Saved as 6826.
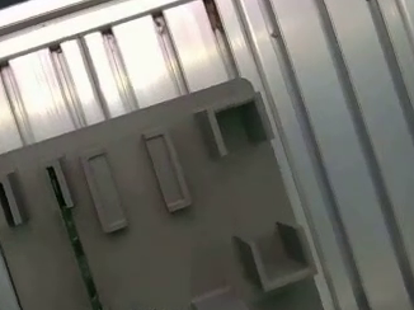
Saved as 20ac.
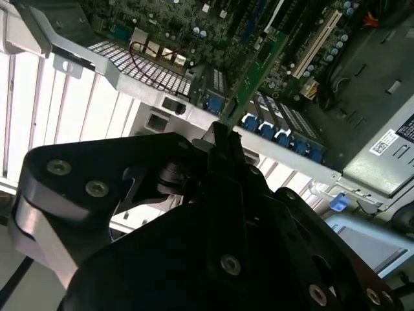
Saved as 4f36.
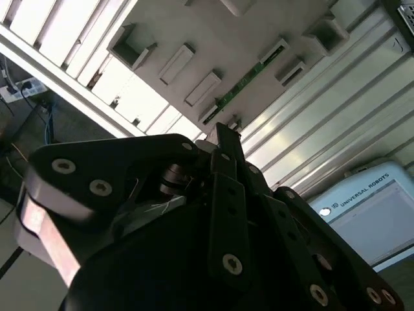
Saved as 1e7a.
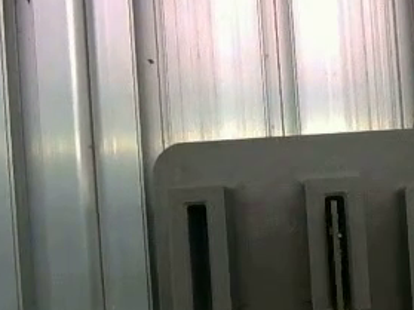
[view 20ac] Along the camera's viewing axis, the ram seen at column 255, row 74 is 15.7 cm out.
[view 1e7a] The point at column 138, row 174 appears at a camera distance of 19.0 cm.
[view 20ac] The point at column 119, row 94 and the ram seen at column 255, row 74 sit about 28.8 cm from each other.
